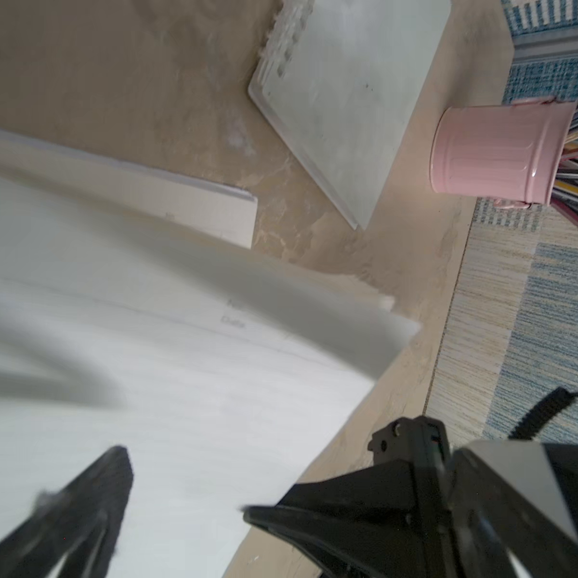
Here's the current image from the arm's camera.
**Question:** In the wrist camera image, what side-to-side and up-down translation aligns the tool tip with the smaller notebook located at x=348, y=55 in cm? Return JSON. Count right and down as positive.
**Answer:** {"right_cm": 3.4, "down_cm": -11.4}

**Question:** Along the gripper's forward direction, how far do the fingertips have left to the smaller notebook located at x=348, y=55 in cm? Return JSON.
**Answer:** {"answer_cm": 17.5}

